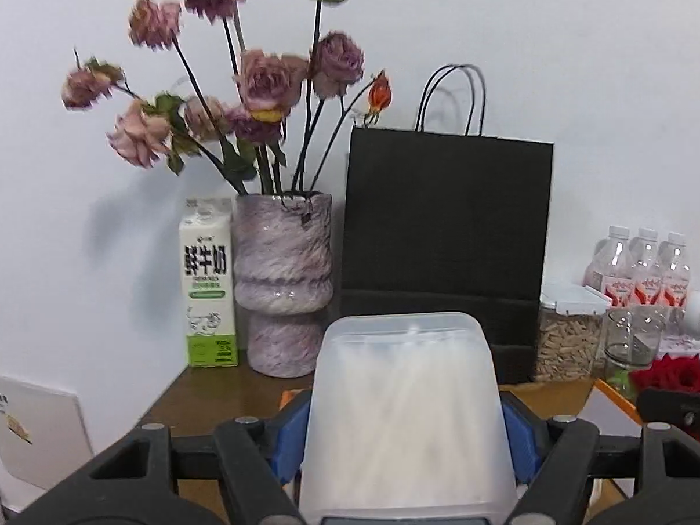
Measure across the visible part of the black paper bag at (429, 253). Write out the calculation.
Actual size ≈ 25.2 cm
Opposite edges: (343, 246), (542, 263)
Size in pixels = √((542 - 343)² + (263 - 246)²) = 200 px
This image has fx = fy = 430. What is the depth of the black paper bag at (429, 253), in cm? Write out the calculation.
Depth = focal length × actual size / size in pixels = 430 × 25.2 / 200 = 54.2 cm
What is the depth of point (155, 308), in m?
0.651
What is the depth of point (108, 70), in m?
0.381
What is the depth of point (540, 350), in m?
0.579
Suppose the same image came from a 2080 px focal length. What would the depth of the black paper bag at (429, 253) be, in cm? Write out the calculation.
Depth = focal length × actual size / size in pixels = 2080 × 25.2 / 200 = 262.1 cm
